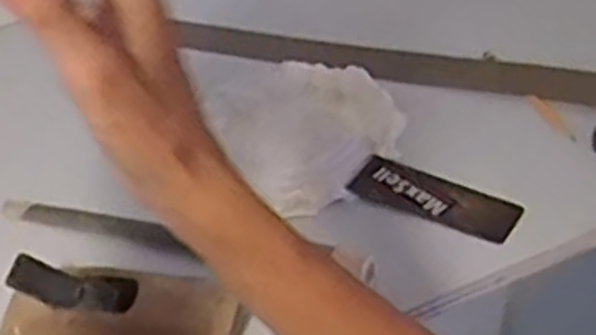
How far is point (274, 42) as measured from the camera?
900 mm

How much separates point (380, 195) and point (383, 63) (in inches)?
6.20

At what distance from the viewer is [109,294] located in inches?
25.44

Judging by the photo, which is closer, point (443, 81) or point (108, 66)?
point (108, 66)

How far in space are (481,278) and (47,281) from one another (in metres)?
0.306

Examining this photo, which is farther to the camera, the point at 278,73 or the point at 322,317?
the point at 278,73

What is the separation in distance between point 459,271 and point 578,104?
193mm

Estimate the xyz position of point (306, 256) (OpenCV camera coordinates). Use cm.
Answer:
(0.4, 4.0, 40.8)

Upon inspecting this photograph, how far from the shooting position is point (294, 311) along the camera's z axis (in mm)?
410

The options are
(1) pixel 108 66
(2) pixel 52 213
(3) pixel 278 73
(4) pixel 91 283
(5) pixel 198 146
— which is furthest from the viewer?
(3) pixel 278 73

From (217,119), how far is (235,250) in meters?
0.411

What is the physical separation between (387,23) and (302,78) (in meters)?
0.281

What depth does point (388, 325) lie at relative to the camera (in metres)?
0.419

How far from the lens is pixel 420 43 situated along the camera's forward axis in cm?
106.6

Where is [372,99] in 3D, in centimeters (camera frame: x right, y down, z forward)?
(6.3, -5.7, 78.8)

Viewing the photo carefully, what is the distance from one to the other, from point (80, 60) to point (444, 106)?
490 millimetres

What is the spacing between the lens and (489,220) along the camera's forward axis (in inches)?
26.54

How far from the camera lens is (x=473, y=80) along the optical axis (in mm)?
796

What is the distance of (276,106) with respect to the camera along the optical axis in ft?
2.597

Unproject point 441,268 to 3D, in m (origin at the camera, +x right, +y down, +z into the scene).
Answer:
(0.107, 0.075, 0.679)

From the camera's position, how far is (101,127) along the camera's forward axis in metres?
0.364

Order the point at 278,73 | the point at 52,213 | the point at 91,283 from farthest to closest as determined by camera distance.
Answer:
the point at 278,73
the point at 52,213
the point at 91,283
